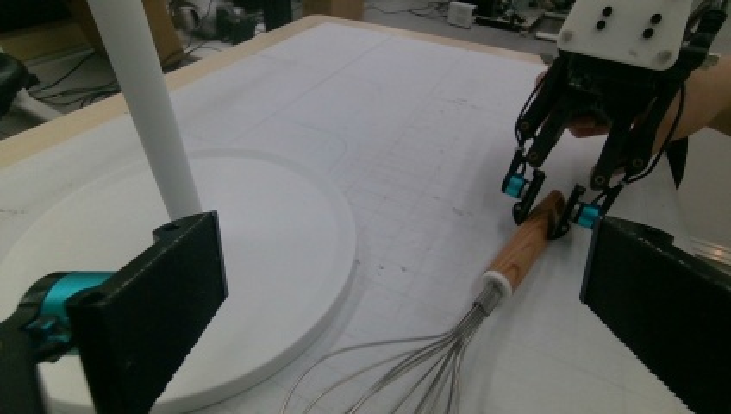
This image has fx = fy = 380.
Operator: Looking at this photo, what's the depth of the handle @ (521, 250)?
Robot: Around 23.1 cm
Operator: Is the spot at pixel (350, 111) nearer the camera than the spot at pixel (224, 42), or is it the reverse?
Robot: The spot at pixel (350, 111)
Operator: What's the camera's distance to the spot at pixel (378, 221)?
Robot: Around 27.5 cm
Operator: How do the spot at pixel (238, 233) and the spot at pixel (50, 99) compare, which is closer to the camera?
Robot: The spot at pixel (238, 233)
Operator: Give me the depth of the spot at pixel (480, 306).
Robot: Around 21.4 cm
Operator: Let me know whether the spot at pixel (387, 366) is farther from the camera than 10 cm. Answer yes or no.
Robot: Yes
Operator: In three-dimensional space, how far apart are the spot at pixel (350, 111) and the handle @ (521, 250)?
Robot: Around 24.7 cm
